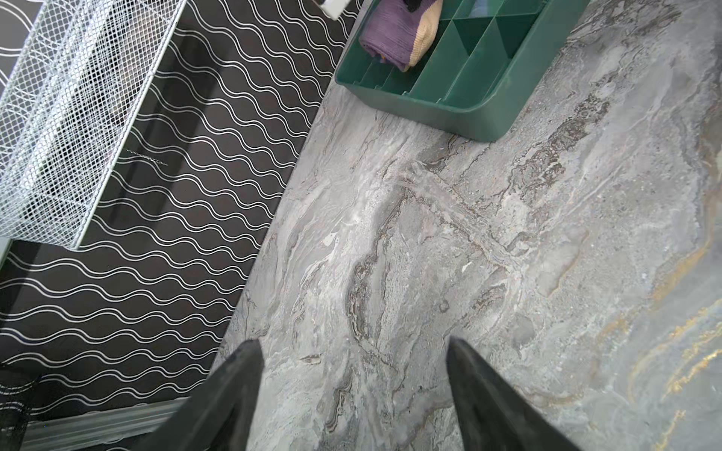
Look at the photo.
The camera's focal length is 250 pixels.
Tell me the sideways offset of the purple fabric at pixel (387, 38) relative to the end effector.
The lateral shift required before the jaws line up with the purple fabric at pixel (387, 38) is 4.1 centimeters to the right.
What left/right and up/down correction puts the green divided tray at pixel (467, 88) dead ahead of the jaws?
Centering the claw on the green divided tray at pixel (467, 88) means moving it 14.3 centimeters to the right and 7.6 centimeters up.
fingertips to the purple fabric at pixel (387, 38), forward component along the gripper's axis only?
Looking down the gripper's axis, the fingertips are behind the purple fabric at pixel (387, 38) by 28.0 centimeters.
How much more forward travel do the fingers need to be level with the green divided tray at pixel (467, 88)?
Along where the gripper points, the separation between its tips and the green divided tray at pixel (467, 88) is 28.1 centimeters.
